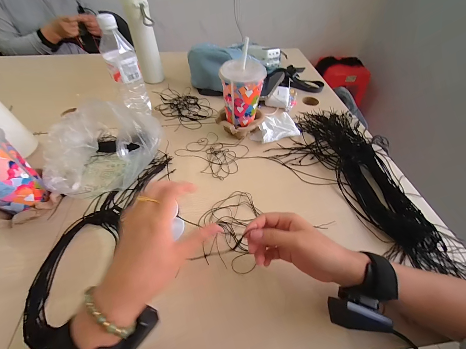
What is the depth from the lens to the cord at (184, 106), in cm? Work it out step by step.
Edges: (152, 92), (214, 117)
Physical size across the view ~ 19.6 cm
Apparent size = sqrt((214 - 152)**2 + (117 - 92)**2) = 67 px
Focal length ~ 200 px
Distance = focal length * physical size / apparent size = 200 * 19.6 / 67 = 58.5 cm
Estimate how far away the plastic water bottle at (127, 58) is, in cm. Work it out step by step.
Edges: (99, 13), (146, 114)
Physical size across the view ~ 26.8 cm
Apparent size = sqrt((146 - 99)**2 + (114 - 13)**2) = 111 px
Distance = focal length * physical size / apparent size = 200 * 26.8 / 111 = 48.3 cm
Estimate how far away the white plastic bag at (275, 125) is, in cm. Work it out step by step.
Edges: (249, 138), (297, 127)
Physical size across the view ~ 12.7 cm
Apparent size = sqrt((297 - 249)**2 + (138 - 127)**2) = 49 px
Distance = focal length * physical size / apparent size = 200 * 12.7 / 49 = 51.8 cm
